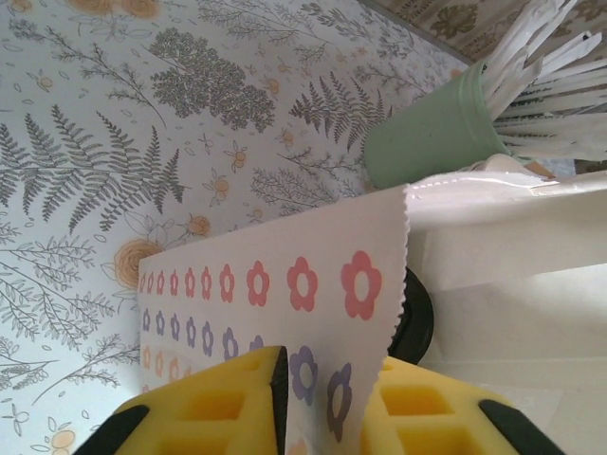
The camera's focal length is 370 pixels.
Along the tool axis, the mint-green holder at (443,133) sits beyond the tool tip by 28.0 cm.
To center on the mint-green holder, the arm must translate right.
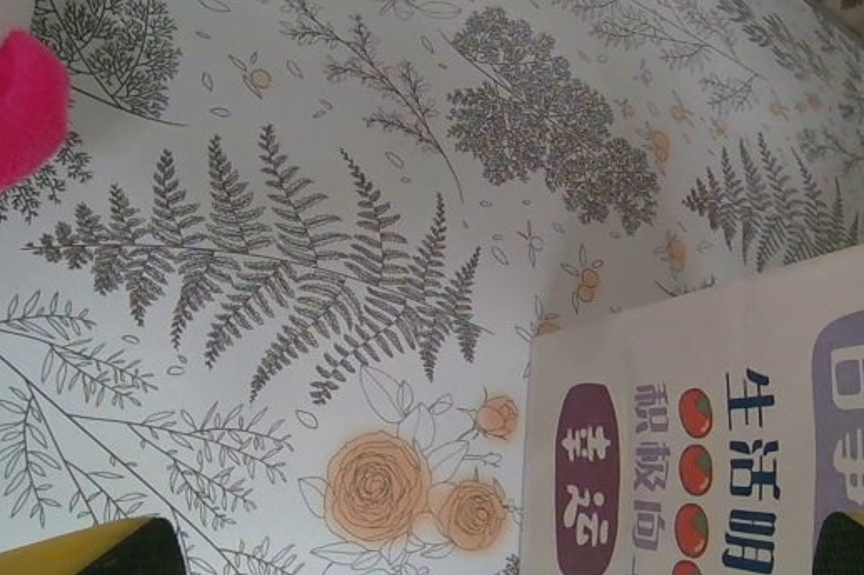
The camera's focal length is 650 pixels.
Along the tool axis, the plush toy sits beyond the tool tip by 9.7 cm.
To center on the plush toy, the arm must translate left.
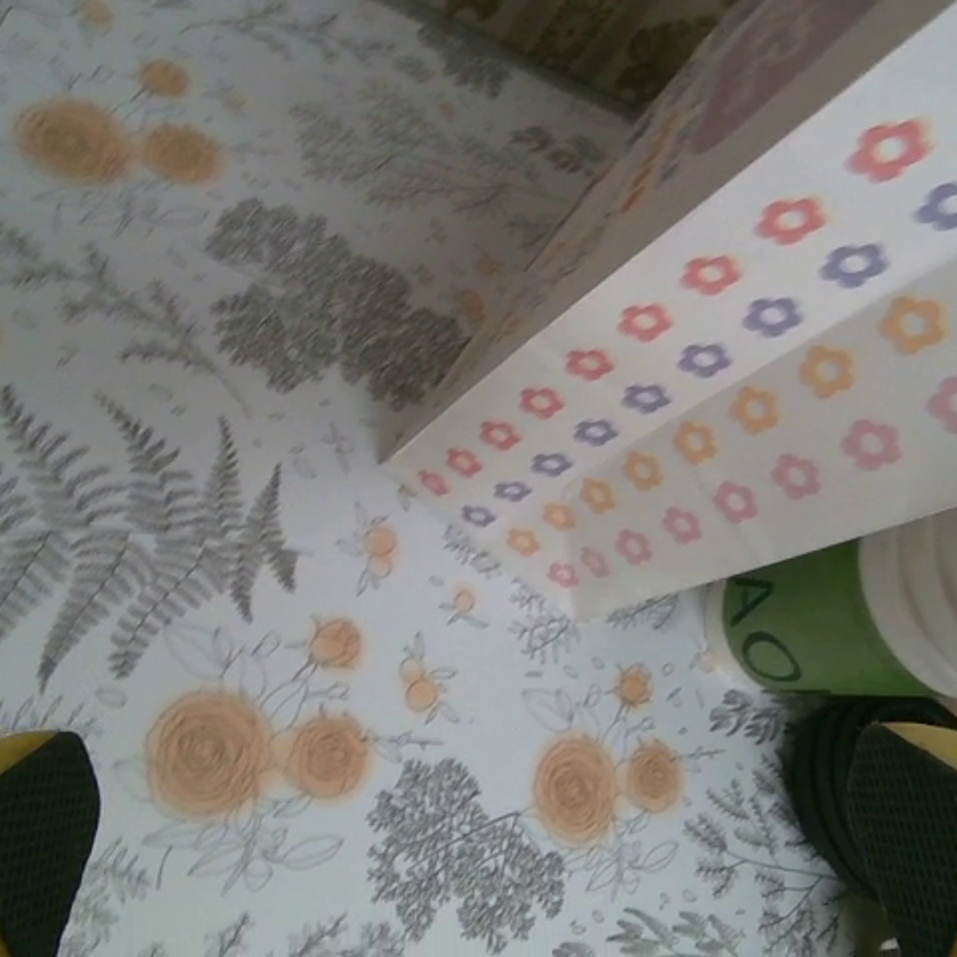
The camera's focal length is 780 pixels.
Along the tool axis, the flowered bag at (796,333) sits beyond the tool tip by 13.4 cm.
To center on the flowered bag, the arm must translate right.
